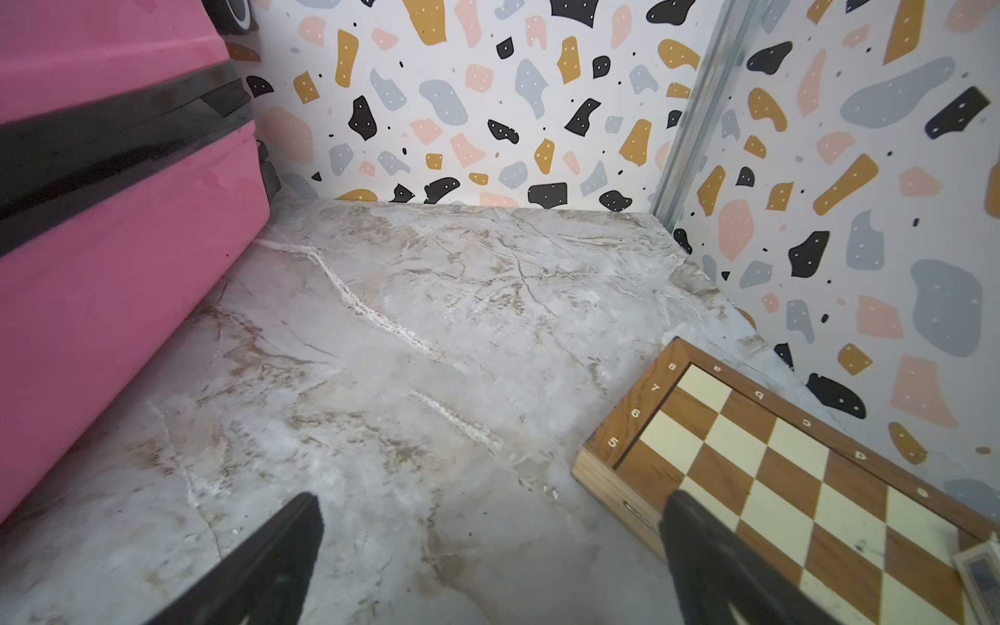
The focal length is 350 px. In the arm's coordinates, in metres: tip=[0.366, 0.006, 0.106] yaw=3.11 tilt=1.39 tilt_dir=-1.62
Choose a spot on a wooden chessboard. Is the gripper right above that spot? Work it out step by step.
Wooden chessboard: at (811, 488)
Going straight down, the gripper lands at: (478, 620)
Error right in the picture: about 0.164 m
Error up in the picture: about 0.046 m
Picture right, in the arm's axes = (cos(yaw), sin(yaw)) = (cos(3.11), sin(3.11)) = (-1.000, 0.032)
Picture up, in the arm's axes = (-sin(yaw), cos(yaw)) = (-0.032, -1.000)
Move = error right * picture right + error up * picture up = 0.164 * (-1.000, 0.032) + 0.046 * (-0.032, -1.000) = (-0.165, -0.041) m
Target = tip + move = (0.366, 0.006) + (-0.165, -0.041) = (0.201, -0.035) m
Distance to move = sqrt((-0.165)^2 + (-0.041)^2) = 0.170 m
Lined up (within 0.02 m)? 0.170 >= 0.02, so no
